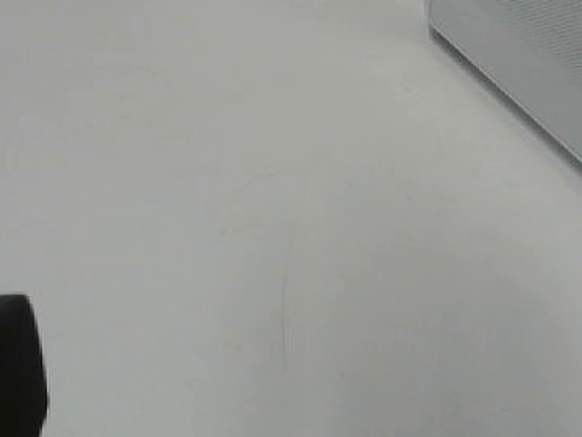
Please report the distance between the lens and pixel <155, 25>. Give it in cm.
54.8 centimeters
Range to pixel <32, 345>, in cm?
12.4 centimeters
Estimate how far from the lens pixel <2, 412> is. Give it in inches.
4.5 inches
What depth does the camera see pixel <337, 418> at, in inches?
14.5 inches
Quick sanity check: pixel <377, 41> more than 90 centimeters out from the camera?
no
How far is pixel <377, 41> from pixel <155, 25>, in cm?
15.9 centimeters
